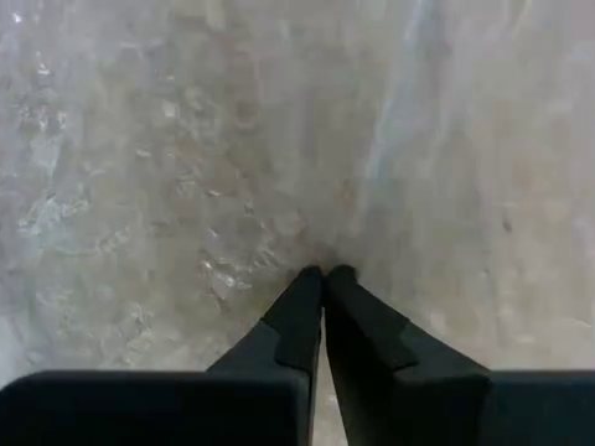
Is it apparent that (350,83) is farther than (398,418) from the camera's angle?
Yes

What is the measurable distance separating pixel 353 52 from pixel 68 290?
9.4 cm

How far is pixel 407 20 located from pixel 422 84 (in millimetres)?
15

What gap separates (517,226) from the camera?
0.103 metres

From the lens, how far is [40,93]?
0.093m

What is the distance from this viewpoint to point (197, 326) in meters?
0.107

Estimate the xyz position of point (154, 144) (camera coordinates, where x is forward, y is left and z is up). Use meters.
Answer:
(0.096, 0.034, 0.019)

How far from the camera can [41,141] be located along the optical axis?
94mm

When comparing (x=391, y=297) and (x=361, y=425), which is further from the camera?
(x=391, y=297)

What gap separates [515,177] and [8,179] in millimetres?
125

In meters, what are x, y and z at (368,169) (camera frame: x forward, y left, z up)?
(0.101, -0.018, 0.013)

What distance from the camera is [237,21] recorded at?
0.093 m

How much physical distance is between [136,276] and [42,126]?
0.042 meters

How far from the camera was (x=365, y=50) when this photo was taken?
0.095 meters

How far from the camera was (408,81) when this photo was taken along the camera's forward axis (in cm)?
9.7

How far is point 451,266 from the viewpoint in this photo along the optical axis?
4.06 inches

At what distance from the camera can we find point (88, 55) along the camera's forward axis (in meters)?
0.092

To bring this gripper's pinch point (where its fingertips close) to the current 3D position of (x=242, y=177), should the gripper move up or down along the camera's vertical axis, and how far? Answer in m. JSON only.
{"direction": "up", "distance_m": 0.030}

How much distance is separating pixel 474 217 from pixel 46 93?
0.355ft

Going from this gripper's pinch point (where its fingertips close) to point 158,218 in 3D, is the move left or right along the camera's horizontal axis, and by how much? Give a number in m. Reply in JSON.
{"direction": "left", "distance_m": 0.044}

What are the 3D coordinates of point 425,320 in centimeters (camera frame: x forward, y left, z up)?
(10.4, -3.3, -2.5)

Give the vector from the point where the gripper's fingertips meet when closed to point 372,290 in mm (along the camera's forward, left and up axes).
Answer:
(-6, -10, 2)

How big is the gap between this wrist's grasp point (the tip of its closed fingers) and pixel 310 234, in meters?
0.020

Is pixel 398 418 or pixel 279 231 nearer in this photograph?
pixel 398 418
